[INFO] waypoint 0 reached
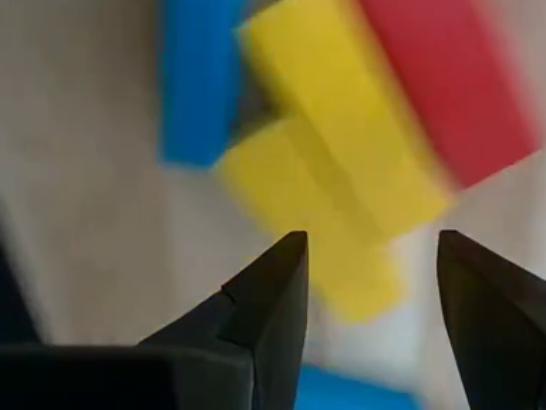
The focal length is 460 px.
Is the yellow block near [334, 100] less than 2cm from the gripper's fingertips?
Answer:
No.
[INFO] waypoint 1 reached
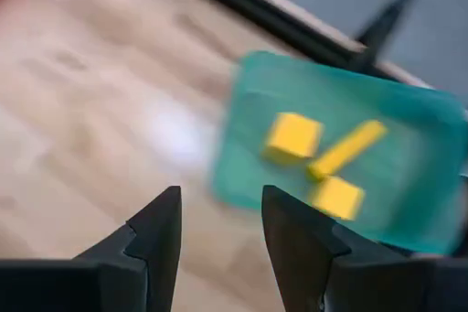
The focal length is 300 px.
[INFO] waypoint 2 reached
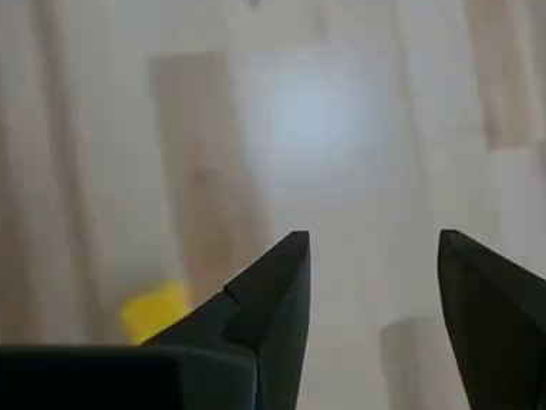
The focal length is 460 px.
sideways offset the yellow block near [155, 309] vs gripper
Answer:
Left: 8.1cm.
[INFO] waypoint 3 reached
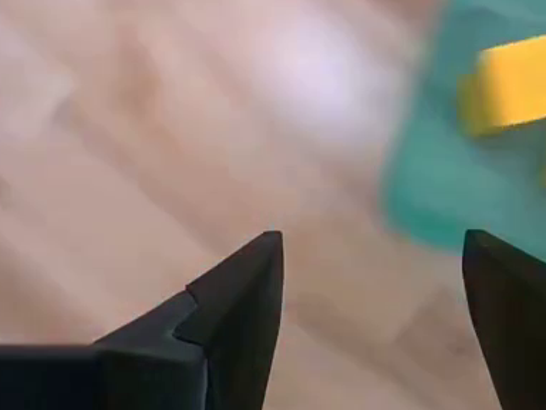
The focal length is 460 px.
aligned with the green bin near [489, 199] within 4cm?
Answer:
No.
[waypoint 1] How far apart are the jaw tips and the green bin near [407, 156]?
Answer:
27.0cm.
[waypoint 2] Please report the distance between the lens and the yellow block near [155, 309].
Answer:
18.9cm.
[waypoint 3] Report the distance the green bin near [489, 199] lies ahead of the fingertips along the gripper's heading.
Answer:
11.4cm.
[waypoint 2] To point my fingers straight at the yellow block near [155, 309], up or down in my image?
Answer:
Down.
